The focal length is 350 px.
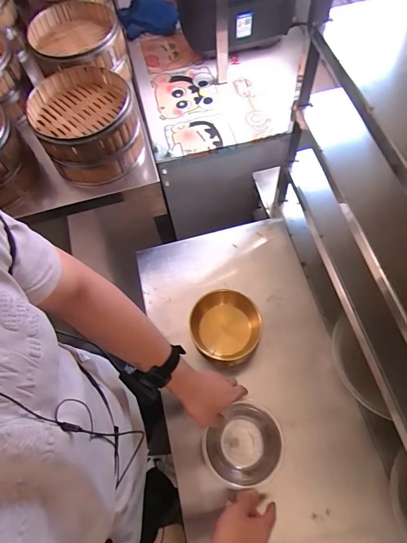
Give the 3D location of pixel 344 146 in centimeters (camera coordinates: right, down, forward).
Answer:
(31.8, -28.1, 79.0)

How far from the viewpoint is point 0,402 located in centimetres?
23.5

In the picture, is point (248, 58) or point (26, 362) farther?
point (248, 58)

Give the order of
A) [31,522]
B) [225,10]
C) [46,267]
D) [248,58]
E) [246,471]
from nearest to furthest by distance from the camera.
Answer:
[31,522], [46,267], [246,471], [225,10], [248,58]

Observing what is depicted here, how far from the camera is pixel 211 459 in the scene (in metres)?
0.66

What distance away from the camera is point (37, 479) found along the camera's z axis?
268mm

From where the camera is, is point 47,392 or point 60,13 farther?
point 60,13

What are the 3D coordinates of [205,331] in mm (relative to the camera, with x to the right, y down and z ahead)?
(5, 125, 732)

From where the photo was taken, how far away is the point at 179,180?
1.06 metres

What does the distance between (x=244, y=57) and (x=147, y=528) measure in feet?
4.29

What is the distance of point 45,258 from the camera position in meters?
0.37

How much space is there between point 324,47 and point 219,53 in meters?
0.69

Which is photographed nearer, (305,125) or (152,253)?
(305,125)

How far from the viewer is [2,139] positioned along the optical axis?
686 mm

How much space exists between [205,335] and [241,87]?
0.80 meters

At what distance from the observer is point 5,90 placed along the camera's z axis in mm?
799

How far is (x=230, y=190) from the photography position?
3.728 ft

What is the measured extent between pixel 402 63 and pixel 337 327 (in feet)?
1.79

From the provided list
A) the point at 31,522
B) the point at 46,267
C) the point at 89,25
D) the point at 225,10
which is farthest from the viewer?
the point at 225,10

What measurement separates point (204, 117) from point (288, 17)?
42.7cm

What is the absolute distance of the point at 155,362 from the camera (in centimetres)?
52.3

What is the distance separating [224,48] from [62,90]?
62.3cm

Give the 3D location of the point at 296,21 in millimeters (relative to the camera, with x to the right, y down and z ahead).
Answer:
(301, -813, 1143)
